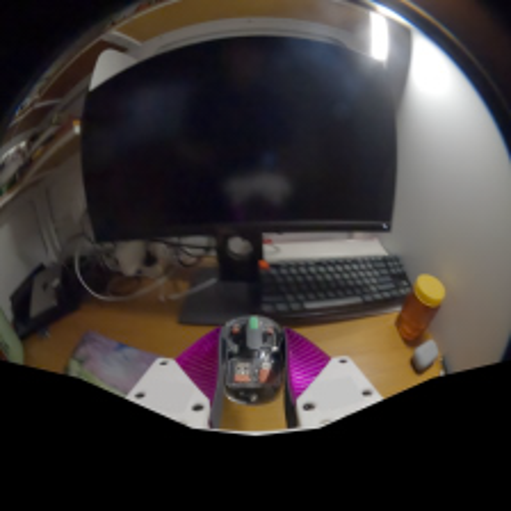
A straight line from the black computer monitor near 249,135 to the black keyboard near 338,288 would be 30.9 cm long.
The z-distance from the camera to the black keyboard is 36.1 cm.
